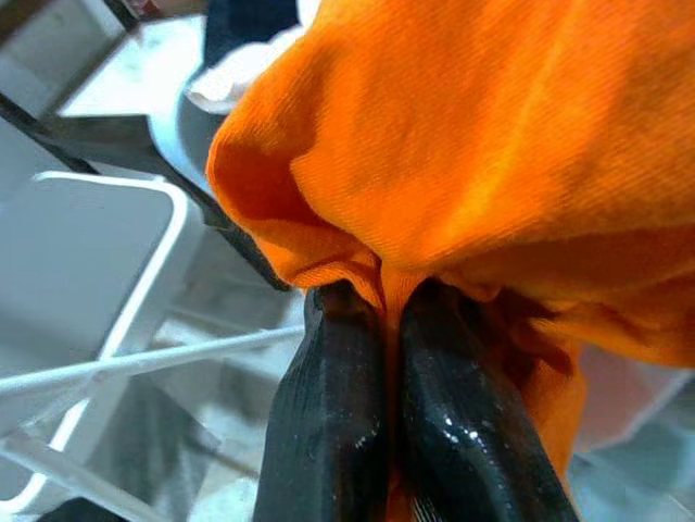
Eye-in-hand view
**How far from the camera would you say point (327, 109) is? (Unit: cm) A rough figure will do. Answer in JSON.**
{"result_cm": 6}

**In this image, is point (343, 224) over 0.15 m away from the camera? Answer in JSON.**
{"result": false}

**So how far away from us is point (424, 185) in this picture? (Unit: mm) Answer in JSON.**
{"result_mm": 63}

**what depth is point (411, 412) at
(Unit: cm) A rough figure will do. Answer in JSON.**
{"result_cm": 6}

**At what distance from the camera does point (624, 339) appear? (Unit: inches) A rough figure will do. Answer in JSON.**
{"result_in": 3}

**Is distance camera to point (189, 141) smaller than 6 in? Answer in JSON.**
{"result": false}

